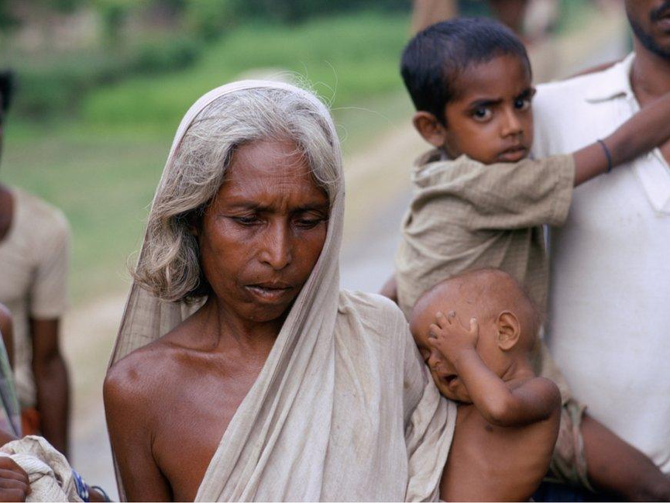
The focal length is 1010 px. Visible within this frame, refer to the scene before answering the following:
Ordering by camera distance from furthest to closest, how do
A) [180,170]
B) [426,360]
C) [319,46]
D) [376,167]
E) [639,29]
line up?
[319,46] → [376,167] → [639,29] → [426,360] → [180,170]

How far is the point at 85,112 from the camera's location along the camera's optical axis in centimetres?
2320

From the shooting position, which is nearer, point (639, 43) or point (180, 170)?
point (180, 170)

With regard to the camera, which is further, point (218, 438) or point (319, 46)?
point (319, 46)

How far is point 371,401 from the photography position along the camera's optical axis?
2421 millimetres

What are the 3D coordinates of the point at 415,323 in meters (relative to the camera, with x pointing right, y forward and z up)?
(0.22, 2.78, -0.20)

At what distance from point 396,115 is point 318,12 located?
6133 millimetres

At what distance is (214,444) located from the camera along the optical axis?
2.34m

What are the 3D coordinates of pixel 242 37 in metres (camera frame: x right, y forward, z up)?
(-2.33, 25.15, 5.35)

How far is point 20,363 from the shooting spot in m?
4.49

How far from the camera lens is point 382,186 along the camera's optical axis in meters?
15.4

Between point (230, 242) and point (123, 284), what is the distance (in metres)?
8.92

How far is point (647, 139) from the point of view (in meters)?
3.15

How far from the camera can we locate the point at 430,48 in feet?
10.8

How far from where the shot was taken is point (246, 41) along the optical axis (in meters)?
24.7

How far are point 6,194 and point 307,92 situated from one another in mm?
2527

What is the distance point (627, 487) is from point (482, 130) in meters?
1.17

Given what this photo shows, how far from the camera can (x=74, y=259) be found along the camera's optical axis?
11973 millimetres

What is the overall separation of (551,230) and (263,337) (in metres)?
1.30

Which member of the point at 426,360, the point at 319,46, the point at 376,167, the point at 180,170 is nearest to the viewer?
the point at 180,170

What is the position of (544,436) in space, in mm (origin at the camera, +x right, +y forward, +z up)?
(540, 2593, -477)

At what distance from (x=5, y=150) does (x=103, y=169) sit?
2.67 metres

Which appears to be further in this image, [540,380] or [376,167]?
[376,167]
